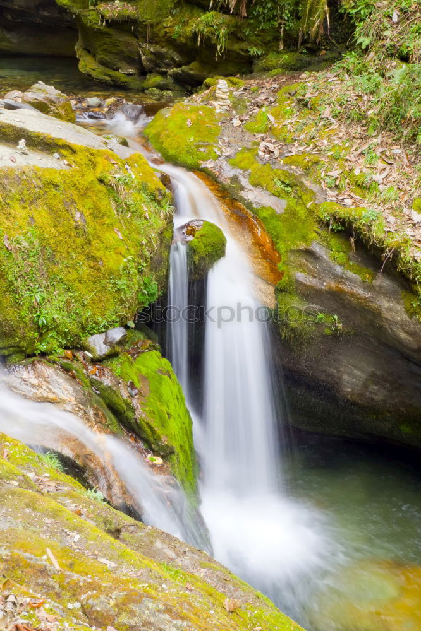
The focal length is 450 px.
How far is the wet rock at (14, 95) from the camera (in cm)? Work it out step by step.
Opposite edges: (4, 95), (21, 98)
Physical size ≈ 35.3 cm
Size in pixels = sqrt((21 - 4)^2 + (98 - 95)^2) = 17 px
Distance from the camera = focal length * physical size / size in pixels = 450 * 35.3 / 17 = 934.4 cm
